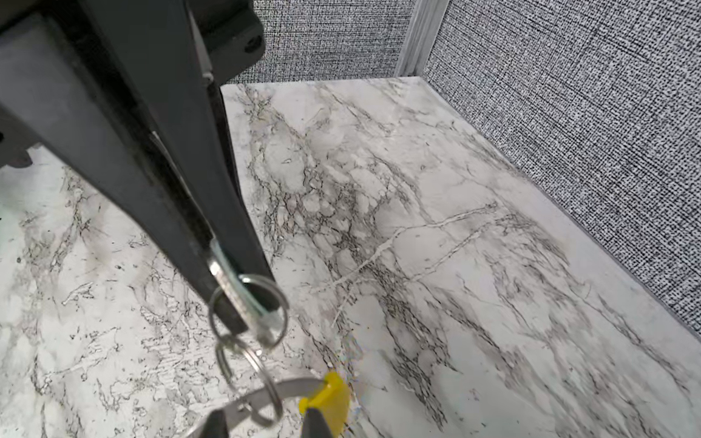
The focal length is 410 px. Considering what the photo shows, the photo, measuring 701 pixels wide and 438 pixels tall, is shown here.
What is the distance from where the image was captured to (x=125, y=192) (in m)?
0.081

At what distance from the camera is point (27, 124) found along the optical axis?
7.4 cm

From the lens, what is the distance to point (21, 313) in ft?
1.029

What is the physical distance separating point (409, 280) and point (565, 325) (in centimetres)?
16.0

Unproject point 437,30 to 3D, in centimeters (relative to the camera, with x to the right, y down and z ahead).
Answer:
(15.8, -34.3, 82.4)

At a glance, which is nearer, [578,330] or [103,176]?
[103,176]

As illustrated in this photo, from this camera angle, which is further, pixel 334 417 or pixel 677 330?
pixel 677 330

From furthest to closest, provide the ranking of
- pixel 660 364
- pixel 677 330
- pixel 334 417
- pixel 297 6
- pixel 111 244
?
pixel 297 6, pixel 677 330, pixel 660 364, pixel 111 244, pixel 334 417

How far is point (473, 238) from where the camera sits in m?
0.535

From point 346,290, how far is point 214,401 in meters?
0.166

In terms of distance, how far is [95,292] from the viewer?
0.347m

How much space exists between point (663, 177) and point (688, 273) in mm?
105

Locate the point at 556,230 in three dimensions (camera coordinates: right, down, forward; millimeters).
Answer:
(253, 11, 588)

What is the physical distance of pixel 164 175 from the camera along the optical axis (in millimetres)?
86

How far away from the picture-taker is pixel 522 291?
1.618 ft

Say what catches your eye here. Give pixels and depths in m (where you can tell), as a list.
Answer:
- yellow sleeve (326,401)
- table (490,292): 0.481 m

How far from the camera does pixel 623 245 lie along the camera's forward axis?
59.9 cm

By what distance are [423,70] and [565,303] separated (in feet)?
1.732
